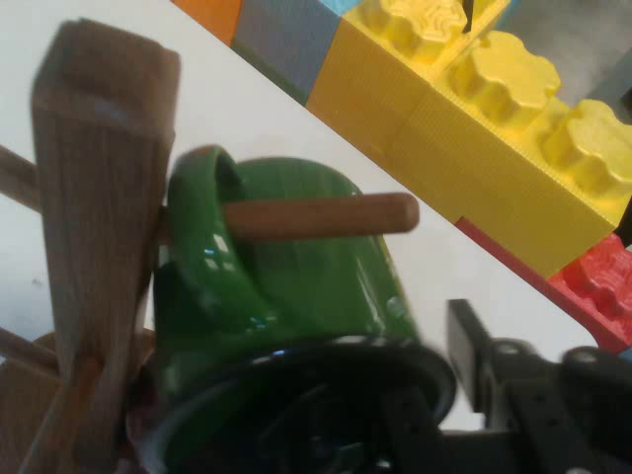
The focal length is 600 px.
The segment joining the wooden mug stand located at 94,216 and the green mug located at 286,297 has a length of 4.5 cm.
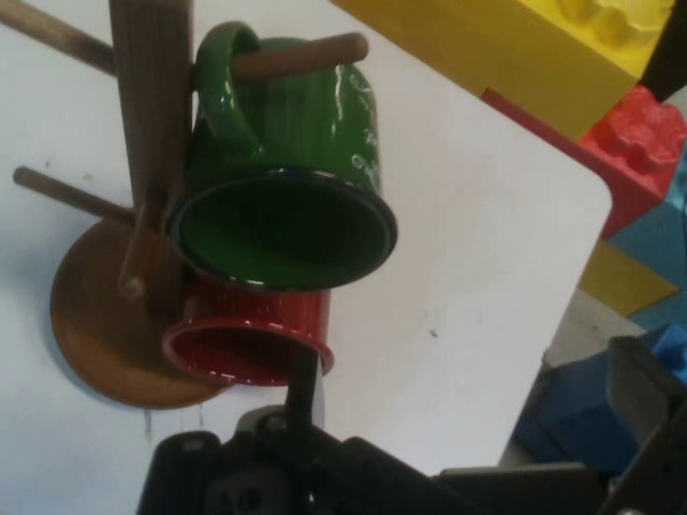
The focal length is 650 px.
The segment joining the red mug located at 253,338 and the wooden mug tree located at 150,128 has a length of 21.7 cm.
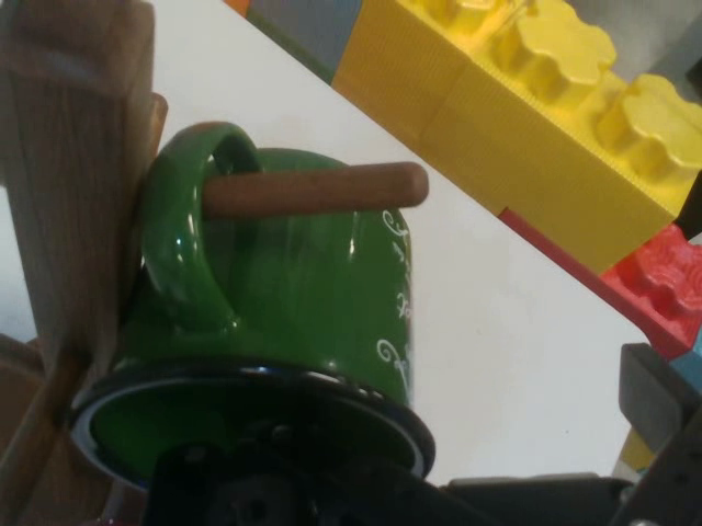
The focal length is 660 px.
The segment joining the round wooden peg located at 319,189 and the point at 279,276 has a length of 3.1 cm.
